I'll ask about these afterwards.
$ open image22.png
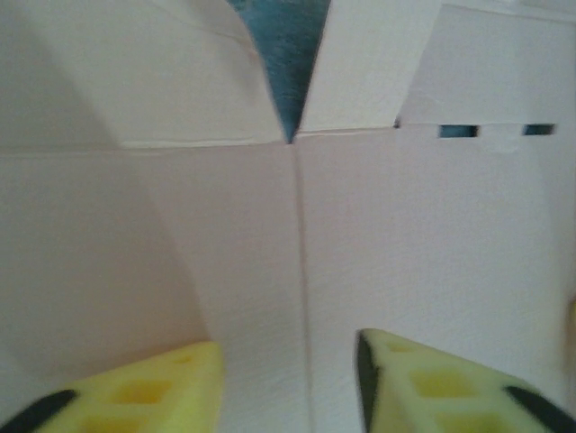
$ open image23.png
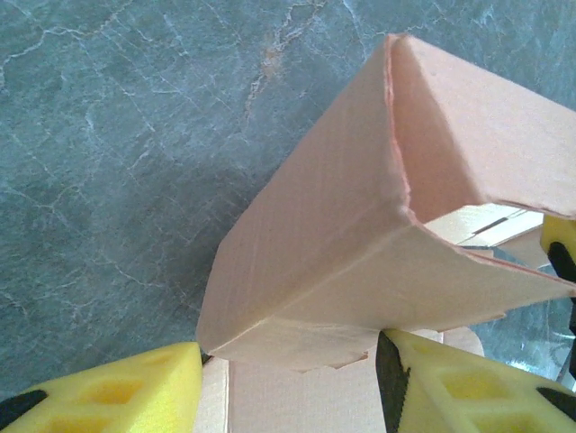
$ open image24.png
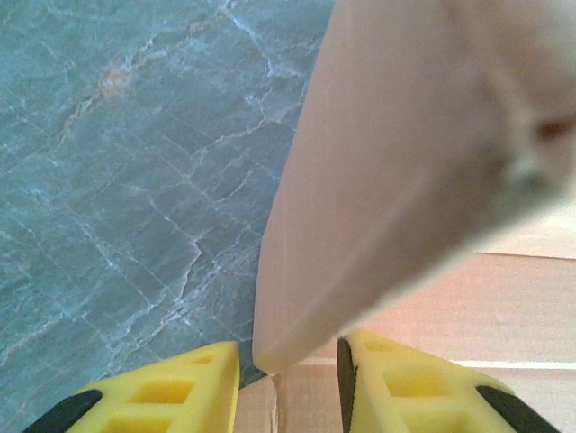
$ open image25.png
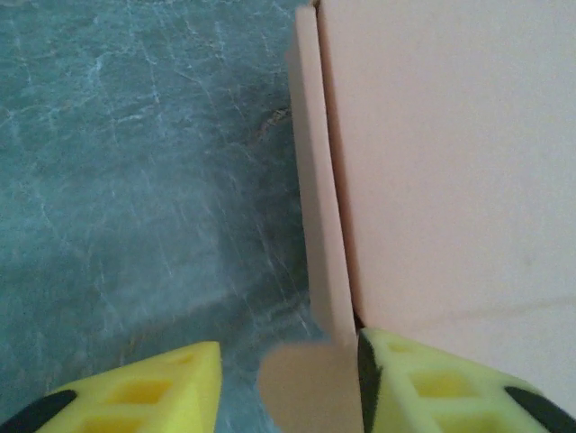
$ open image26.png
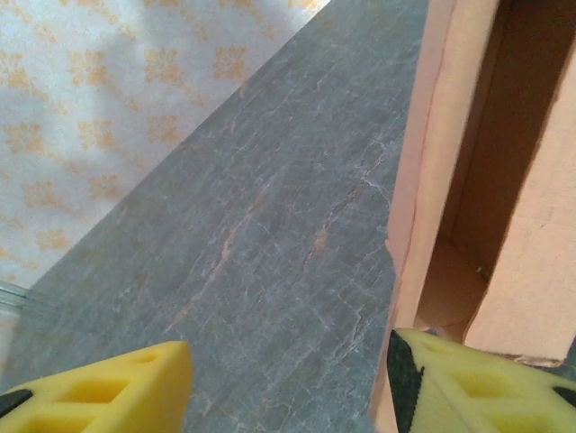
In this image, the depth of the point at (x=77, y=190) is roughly 56.9cm.
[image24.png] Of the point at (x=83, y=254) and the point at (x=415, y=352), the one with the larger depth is the point at (x=83, y=254).
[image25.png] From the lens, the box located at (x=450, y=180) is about 11.2cm away.
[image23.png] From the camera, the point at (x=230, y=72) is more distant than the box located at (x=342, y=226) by 8.5cm.
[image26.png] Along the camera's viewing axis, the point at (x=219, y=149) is 47.7cm out.
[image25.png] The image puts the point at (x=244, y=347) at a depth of 12.8cm.
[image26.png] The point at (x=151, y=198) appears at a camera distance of 53.1cm.
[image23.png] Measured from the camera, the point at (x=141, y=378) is 7.0cm away.
